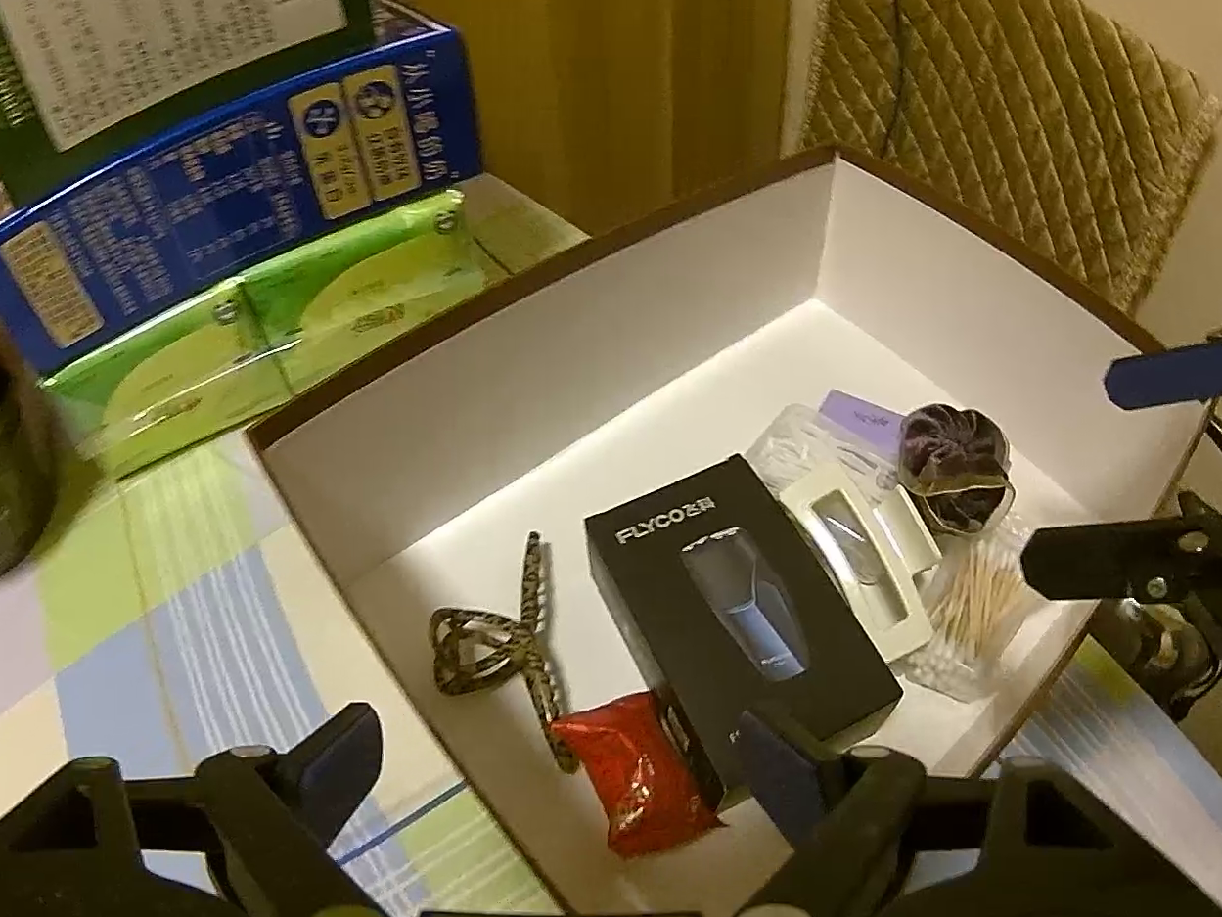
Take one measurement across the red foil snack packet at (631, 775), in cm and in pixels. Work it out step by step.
True size ≈ 3.3 cm
Opposite edges: (597, 793), (677, 752)
Size in the image = √((677 - 597)² + (793 - 752)²) = 90 px
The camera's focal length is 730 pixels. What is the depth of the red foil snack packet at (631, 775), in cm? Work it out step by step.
Distance = focal length × true size / size in the image = 730 × 3.3 / 90 = 26.8 cm
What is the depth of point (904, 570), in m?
0.270
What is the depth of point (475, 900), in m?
0.260
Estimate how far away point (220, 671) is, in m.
0.324
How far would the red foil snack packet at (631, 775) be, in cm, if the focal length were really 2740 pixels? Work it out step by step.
Distance = focal length × true size / size in the image = 2740 × 3.3 / 90 = 100.5 cm
